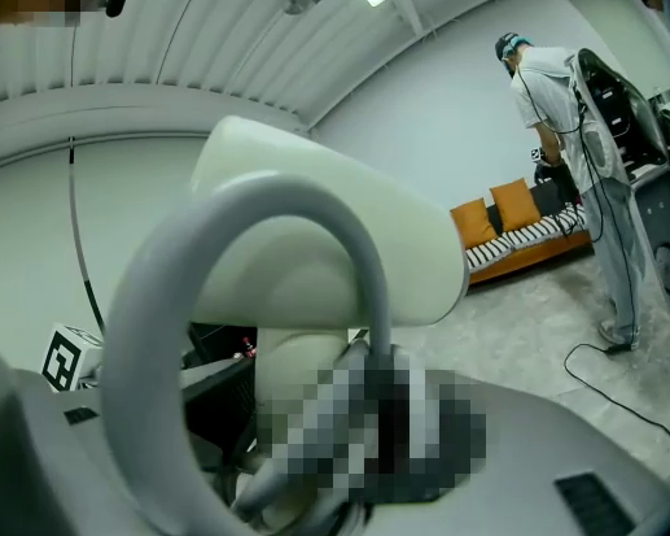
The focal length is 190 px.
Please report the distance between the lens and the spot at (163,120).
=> That's 1047 millimeters.
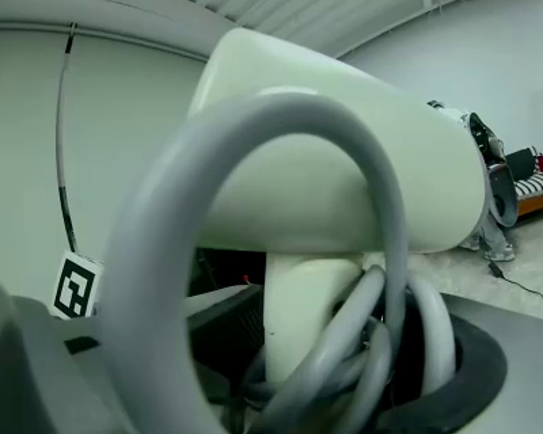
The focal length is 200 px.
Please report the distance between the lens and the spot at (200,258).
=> That's 780 millimeters.
